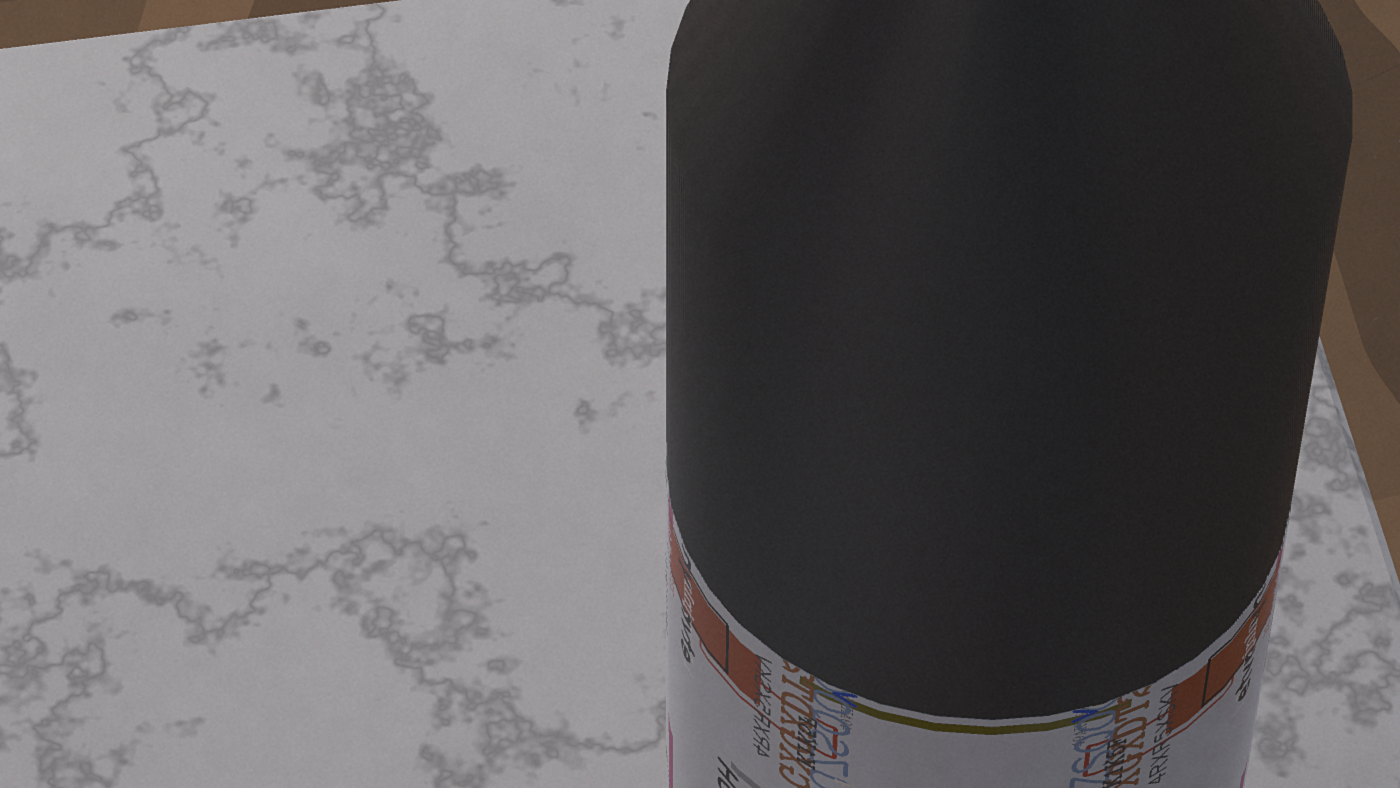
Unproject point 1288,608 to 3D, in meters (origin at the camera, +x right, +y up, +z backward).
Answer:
(0.104, -0.038, -0.853)

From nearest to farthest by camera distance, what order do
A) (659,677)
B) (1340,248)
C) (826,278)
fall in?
(826,278), (659,677), (1340,248)

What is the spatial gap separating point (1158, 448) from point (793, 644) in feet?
0.221

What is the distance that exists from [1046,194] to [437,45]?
1.213ft

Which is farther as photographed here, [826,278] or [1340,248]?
[1340,248]

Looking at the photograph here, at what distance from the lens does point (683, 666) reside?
0.691 meters

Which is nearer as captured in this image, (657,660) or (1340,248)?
(657,660)

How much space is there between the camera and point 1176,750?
0.673m

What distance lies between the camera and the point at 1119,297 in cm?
58.8

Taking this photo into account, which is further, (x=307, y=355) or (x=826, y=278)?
(x=307, y=355)

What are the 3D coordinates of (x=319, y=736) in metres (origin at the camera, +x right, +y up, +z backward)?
(-0.066, -0.059, -0.835)

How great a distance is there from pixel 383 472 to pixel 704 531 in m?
0.223

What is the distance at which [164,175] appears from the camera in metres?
0.915

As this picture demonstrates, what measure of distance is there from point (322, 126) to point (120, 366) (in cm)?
6.8

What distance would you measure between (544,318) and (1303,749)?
0.164 metres

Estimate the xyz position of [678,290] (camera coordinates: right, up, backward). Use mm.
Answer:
(-3, 14, -630)

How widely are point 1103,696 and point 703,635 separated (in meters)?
0.059

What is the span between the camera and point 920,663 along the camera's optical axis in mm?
642

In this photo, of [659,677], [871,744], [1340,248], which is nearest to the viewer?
[871,744]

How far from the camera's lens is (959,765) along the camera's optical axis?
65.9cm

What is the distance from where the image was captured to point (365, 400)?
0.881 metres

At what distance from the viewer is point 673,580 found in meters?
0.683

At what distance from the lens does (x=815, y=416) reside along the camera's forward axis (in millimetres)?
611
